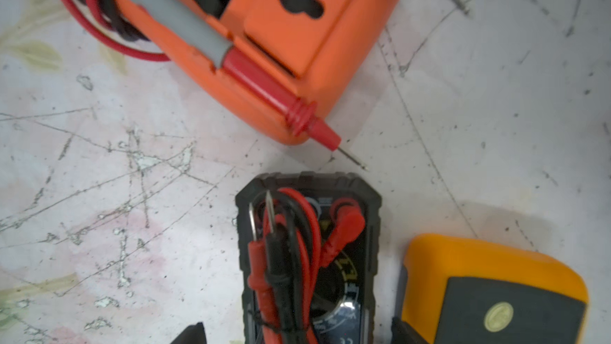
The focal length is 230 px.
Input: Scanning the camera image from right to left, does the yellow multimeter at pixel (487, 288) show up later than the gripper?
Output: no
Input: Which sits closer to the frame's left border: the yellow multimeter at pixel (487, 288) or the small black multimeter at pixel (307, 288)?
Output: the small black multimeter
